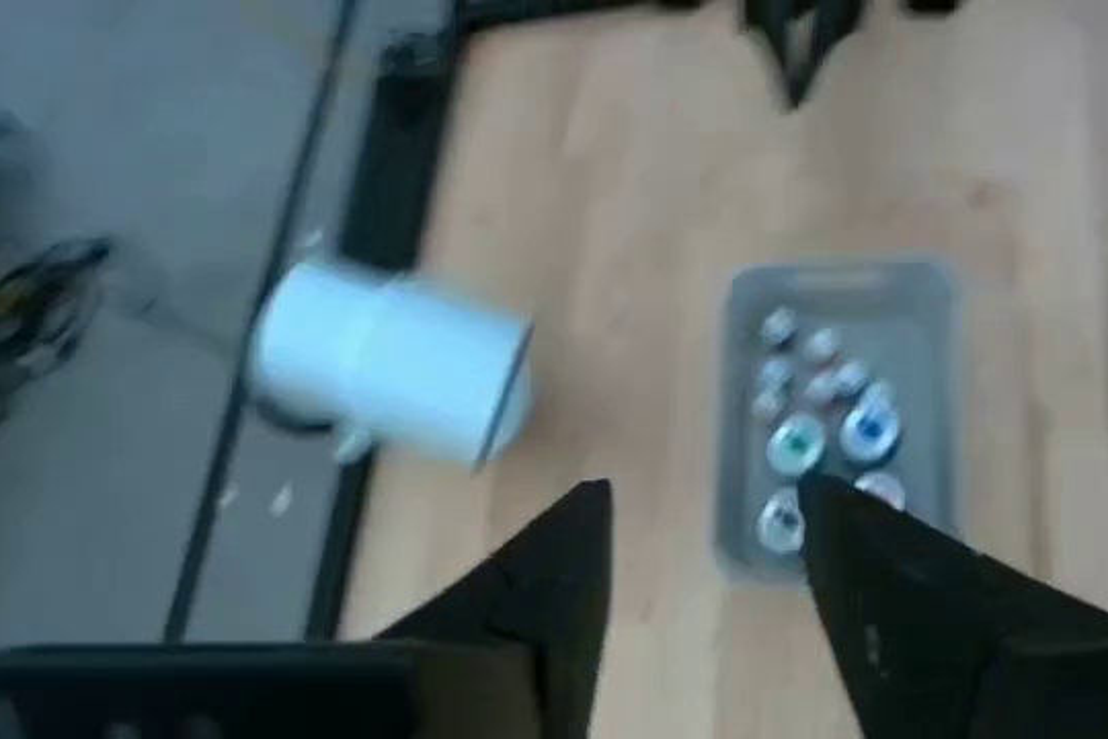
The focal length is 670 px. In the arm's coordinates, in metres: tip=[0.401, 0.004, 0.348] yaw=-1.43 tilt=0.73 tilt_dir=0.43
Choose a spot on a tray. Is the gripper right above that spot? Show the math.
Tray: at (741, 411)
Going straight down, the gripper lands at: (794, 585)
Error right in the picture ≈ -0.025 m
Error up in the picture ≈ 0.112 m
Picture right, in the arm's axes = (cos(yaw), sin(yaw)) = (cos(-1.43), sin(-1.43)) = (0.140, -0.990)
Picture up, in the arm's axes = (-sin(yaw), cos(yaw)) = (0.990, 0.140)
Move = error right × picture right + error up × picture up = -0.025 × (0.140, -0.990) + 0.112 × (0.990, 0.140) = (0.107, 0.040) m
New position = tip + move = (0.401, 0.004) + (0.107, 0.040) = (0.508, 0.044) m
Length of the move = √(0.107² + 0.040²) = 0.114 m
Lined up (within 0.02 m)? 0.114 ≥ 0.02, so no
